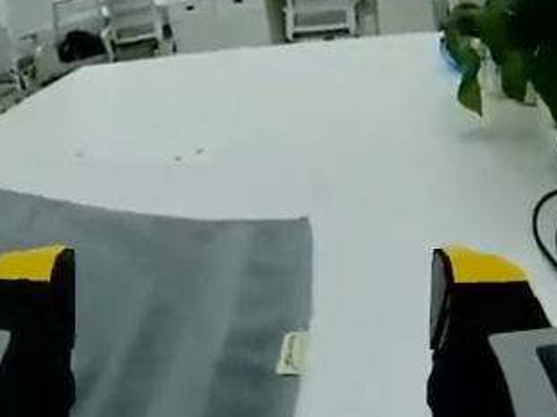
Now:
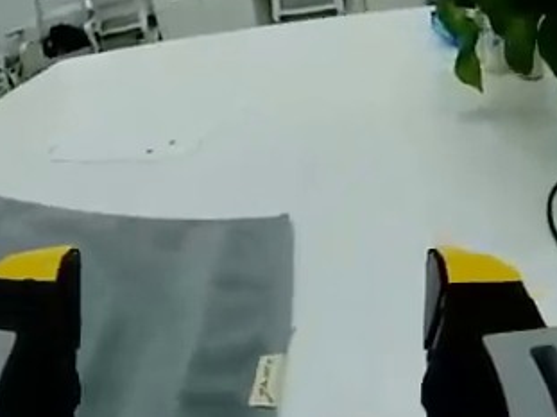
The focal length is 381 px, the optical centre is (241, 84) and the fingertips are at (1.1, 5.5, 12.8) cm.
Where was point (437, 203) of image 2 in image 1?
[437, 212]
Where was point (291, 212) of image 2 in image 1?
[309, 215]
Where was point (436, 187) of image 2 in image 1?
[436, 198]
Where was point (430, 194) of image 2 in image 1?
[431, 204]
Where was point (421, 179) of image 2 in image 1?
[424, 192]
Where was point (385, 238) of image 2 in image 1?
[391, 241]
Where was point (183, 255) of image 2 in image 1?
[214, 249]
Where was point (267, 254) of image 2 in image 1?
[289, 250]
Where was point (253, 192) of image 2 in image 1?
[272, 196]
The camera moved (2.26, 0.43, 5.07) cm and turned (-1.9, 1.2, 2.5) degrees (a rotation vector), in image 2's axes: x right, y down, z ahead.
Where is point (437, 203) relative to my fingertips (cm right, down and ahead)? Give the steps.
Match in image 1: (437, 212)
Lens distortion: too large to triangulate
Depth by eye ≈ 29.9 cm
Right of the camera ≈ 17.7 cm
Down from the camera ≈ 10.7 cm
Offset = (right, down, depth) - fingertips = (17.7, 10.7, 29.9) - (1.1, 5.5, 12.8) = (16.6, 5.2, 17.1) cm
Between the fingers? no
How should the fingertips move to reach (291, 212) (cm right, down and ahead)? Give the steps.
Match in image 1: (309, 215)
Lens distortion: too large to triangulate
Depth by eye ≈ 33.8 cm
Right of the camera ≈ 4.6 cm
Down from the camera ≈ 11.8 cm
Offset = (right, down, depth) - fingertips = (4.6, 11.8, 33.8) - (1.1, 5.5, 12.8) = (3.5, 6.3, 21.0) cm
Between the fingers? no
